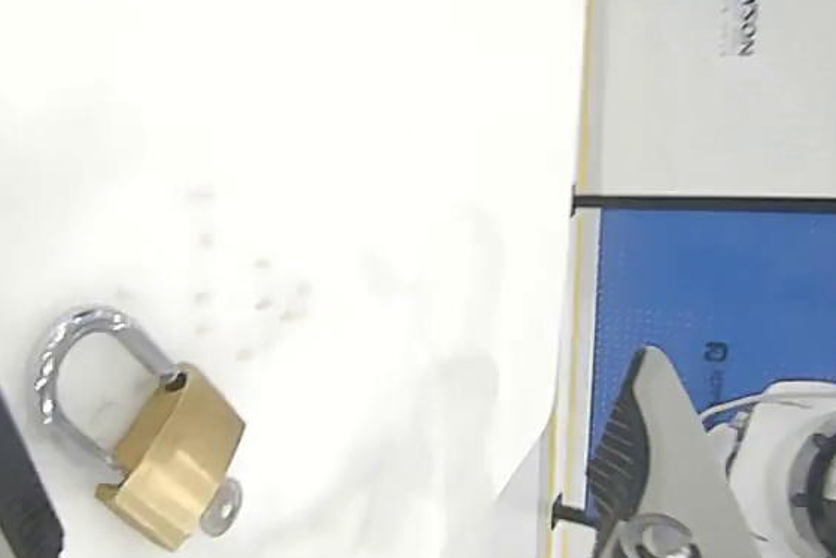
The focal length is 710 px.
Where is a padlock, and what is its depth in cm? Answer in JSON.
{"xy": [178, 454], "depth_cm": 19.7}
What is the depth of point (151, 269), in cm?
19.7
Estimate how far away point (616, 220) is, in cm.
288.8
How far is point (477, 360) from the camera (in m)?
0.452
